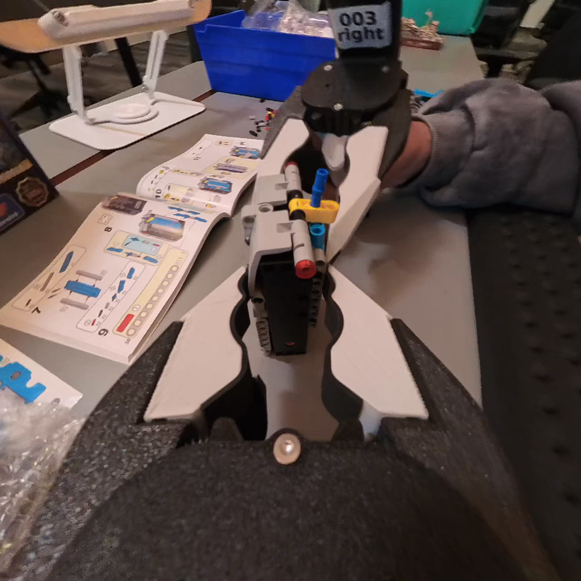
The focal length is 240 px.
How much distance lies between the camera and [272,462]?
0.049 metres

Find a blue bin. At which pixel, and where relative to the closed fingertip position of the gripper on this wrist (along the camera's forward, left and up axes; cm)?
[267, 56], offset (29.9, 4.3, 41.9)

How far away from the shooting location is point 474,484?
0.163 feet

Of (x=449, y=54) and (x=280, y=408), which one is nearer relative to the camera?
(x=280, y=408)

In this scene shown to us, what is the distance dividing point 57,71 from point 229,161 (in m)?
3.262

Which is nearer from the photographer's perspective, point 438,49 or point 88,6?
point 88,6

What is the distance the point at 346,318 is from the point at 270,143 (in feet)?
0.513

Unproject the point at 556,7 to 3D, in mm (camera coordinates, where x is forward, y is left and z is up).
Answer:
(2762, -3012, 3204)

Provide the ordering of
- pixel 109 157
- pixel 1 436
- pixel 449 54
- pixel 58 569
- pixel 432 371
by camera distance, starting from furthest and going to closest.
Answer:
1. pixel 449 54
2. pixel 109 157
3. pixel 1 436
4. pixel 432 371
5. pixel 58 569

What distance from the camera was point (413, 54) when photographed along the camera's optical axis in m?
0.796

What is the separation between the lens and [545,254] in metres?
0.231

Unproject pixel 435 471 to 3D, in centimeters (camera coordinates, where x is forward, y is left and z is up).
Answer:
(5.2, -3.1, -3.8)

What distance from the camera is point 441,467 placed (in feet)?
0.172

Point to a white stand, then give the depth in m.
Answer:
[126, 119], 0.418 m

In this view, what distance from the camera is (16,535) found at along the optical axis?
0.325ft

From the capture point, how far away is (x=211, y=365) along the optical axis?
0.245ft

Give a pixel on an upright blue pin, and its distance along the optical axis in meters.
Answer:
[319, 185], 0.109 meters

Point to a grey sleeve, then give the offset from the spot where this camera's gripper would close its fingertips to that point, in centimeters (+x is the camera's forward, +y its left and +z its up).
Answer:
(487, 141), offset (8.3, -19.1, 13.0)

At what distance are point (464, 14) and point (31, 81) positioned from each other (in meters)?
3.587

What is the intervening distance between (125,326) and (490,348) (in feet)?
0.938

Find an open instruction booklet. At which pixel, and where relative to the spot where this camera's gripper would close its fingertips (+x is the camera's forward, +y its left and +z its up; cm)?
[126, 267], offset (7.4, 15.3, 0.7)

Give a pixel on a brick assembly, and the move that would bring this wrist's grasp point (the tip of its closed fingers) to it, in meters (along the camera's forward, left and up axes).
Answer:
[286,308], offset (-0.024, 0.002, -0.024)

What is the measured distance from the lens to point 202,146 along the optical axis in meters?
0.378
